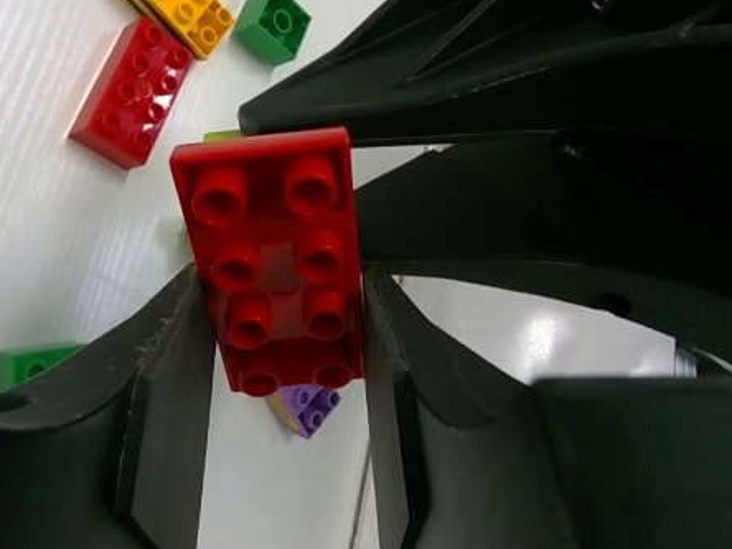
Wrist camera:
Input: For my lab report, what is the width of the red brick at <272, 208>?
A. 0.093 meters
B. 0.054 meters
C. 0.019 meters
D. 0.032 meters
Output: D.
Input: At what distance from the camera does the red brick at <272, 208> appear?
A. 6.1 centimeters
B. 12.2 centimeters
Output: B.
